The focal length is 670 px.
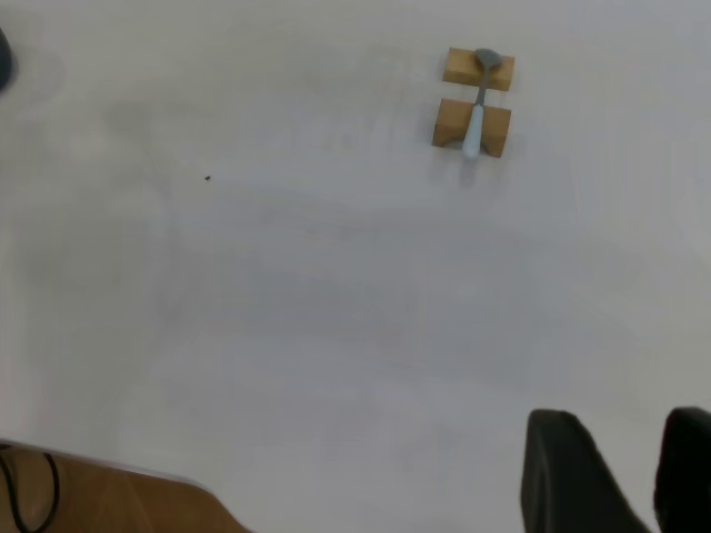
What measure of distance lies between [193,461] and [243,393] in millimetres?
55

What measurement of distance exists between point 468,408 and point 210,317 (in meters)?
0.200

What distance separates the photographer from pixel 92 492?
125.9 cm

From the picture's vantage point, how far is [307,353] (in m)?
0.492

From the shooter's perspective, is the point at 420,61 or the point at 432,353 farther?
the point at 420,61

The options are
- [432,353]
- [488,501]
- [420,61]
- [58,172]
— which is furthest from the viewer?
[420,61]

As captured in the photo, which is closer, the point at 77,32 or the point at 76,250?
the point at 76,250

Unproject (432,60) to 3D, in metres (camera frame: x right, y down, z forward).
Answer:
(0.078, -0.200, 0.637)

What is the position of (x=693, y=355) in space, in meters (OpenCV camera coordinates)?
(0.248, 0.060, 0.491)

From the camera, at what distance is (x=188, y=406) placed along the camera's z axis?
1.553 ft

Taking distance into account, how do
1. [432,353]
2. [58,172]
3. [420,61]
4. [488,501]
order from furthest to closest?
[420,61]
[58,172]
[432,353]
[488,501]

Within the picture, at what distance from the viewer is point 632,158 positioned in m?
0.579

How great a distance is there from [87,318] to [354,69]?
1.067 ft

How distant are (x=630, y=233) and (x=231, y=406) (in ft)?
1.107

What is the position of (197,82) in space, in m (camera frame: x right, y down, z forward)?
(-0.140, -0.175, 0.623)

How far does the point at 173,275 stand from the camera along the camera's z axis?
524mm

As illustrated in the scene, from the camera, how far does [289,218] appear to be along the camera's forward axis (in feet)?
1.807

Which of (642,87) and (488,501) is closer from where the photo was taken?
(488,501)

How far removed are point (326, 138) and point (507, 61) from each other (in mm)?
183

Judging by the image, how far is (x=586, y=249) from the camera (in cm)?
53.5

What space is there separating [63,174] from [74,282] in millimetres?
107

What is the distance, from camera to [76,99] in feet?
2.012

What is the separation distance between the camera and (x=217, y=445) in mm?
460
